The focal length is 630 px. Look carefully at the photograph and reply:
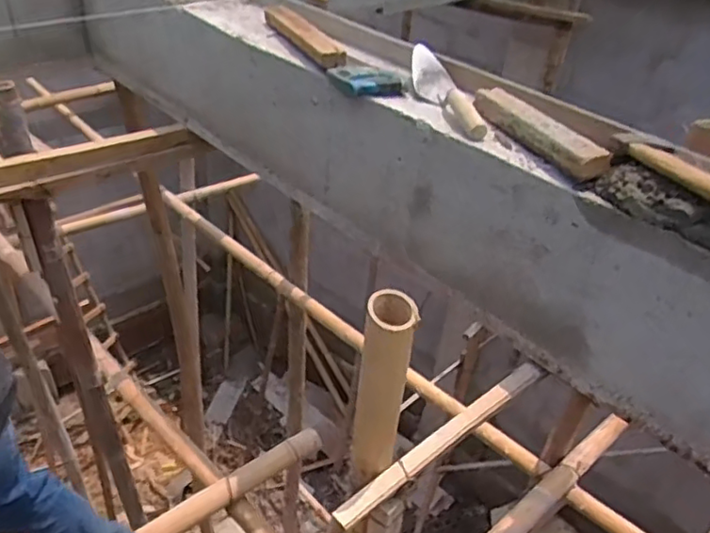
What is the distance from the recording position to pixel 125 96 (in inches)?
84.29

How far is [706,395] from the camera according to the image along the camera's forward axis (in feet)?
2.96

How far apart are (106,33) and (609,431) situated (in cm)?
190.3

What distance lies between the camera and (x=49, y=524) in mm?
1247

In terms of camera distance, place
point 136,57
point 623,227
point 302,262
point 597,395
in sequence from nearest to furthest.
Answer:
point 623,227 < point 597,395 < point 136,57 < point 302,262

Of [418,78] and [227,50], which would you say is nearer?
[418,78]

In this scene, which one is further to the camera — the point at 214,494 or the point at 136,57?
the point at 136,57

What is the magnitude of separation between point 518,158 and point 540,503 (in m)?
1.09

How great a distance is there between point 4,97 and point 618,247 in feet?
4.45

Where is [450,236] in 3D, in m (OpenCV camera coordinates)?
(0.182, -0.056, 1.191)

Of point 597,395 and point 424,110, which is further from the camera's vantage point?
point 424,110

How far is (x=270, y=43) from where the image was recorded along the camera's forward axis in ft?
4.56

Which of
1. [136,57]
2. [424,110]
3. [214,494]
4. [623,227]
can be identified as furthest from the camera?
[136,57]

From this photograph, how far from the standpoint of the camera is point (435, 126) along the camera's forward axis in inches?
44.28

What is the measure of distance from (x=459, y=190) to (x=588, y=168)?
0.785 feet

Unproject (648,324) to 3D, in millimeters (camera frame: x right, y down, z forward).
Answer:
(440, 87, 939)

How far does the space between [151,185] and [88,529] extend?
1.46 metres

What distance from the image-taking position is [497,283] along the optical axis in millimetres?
1131

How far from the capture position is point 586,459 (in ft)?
6.18

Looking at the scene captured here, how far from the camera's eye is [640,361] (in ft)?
3.17

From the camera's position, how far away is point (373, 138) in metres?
1.24

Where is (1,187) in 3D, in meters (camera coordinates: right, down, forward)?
(-0.875, -0.195, 1.550)

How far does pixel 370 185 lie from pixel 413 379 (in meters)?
1.02
